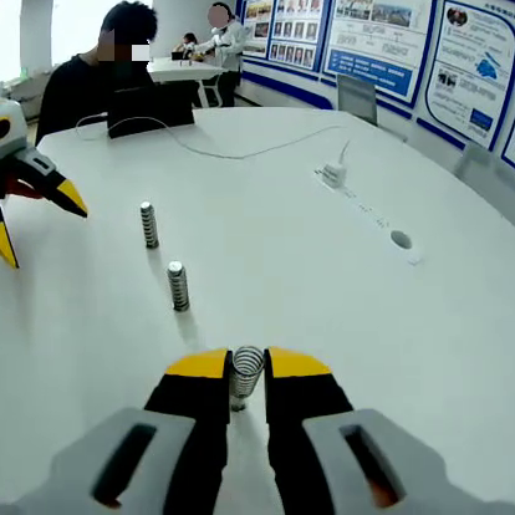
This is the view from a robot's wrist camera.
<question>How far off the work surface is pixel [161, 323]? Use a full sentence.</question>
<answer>Relative to the work surface, the height of pixel [161, 323] is 0.0 in.</answer>
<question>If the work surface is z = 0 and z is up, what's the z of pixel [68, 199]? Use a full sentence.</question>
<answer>Measured up from the work surface, pixel [68, 199] is at 2.9 in.</answer>
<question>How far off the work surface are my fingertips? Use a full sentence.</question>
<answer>The tool tip's height over the work surface is 3.5 in.</answer>
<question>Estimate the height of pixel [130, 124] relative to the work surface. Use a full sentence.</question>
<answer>Measured up from the work surface, pixel [130, 124] is at 0.8 in.</answer>
